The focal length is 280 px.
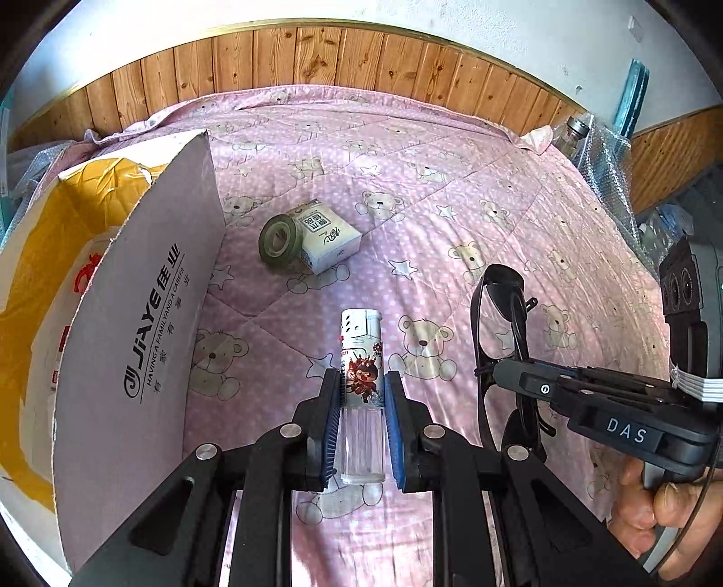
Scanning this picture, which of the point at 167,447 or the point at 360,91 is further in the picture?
the point at 360,91

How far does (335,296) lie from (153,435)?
0.183 m

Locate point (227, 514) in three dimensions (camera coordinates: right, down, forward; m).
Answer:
(-0.037, 0.057, 0.053)

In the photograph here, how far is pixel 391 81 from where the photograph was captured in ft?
1.570

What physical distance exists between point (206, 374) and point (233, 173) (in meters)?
0.283

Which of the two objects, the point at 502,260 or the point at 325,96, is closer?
the point at 502,260

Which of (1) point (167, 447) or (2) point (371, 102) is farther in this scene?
(2) point (371, 102)

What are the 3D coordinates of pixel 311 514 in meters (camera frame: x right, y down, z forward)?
(-0.033, 0.137, 0.144)

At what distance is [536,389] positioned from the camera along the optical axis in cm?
12.8

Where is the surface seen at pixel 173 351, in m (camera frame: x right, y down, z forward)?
(-0.130, 0.031, 0.159)

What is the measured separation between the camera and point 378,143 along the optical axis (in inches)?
16.85

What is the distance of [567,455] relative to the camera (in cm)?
17.8

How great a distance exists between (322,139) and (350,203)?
7.81 inches

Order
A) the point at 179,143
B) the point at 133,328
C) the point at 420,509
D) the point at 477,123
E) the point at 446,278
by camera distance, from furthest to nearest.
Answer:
1. the point at 477,123
2. the point at 446,278
3. the point at 179,143
4. the point at 420,509
5. the point at 133,328

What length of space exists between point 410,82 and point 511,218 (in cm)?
42.1

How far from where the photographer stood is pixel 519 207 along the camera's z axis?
1.266ft

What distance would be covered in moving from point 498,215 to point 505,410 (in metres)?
0.284

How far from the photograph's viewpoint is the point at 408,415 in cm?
8.9

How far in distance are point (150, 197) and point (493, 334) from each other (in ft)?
0.958

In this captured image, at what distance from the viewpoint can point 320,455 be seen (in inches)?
2.86

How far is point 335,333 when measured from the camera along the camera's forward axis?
22.3cm

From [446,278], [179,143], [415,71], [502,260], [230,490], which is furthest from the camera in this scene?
[415,71]

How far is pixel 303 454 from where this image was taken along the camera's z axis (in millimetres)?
74
